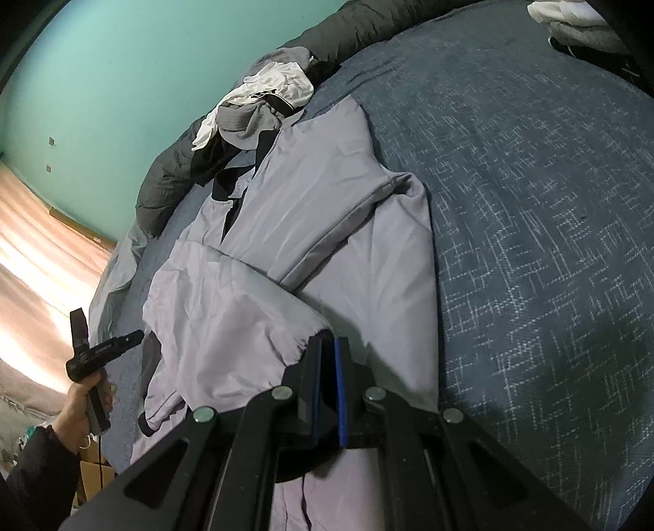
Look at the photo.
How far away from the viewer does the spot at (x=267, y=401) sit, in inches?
2.9 in

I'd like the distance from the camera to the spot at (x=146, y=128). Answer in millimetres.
886 mm

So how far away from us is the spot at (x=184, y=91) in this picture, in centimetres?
78.3 cm

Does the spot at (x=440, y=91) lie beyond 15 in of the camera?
no

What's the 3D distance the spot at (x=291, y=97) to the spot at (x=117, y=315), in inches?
45.4 in

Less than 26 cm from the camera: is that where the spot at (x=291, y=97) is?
no

